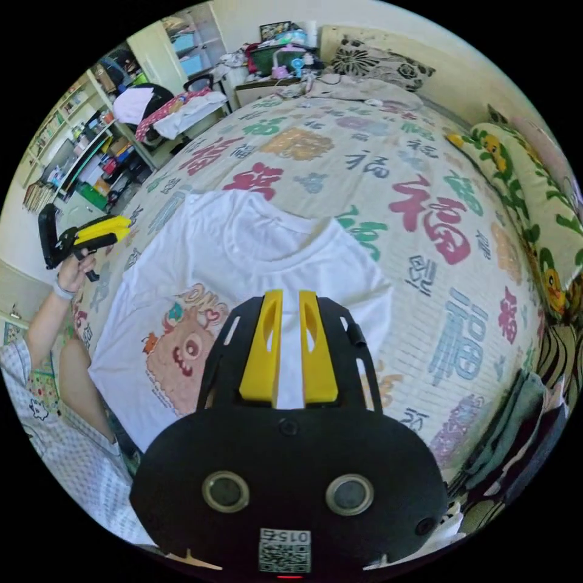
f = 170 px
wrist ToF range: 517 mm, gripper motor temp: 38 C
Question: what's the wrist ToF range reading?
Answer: The wrist ToF range reads 517 mm.

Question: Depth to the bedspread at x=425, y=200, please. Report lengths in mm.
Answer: 298mm

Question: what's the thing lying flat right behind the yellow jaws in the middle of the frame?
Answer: a white printed T-shirt

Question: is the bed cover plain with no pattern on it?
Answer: No, it's covered in colorful Chinese characters.

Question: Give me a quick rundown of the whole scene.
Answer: A fisheye view of a bedroom, with a white graphic T-shirt spread on a bed covered in colorful Chinese characters. A black gripper with yellow jaws is in the foreground, and someone at the left holds a similar one. Cluttered shelves and a desk are in the back left, with pillows and a yellow-and-green floral bundle along the far and right sides.

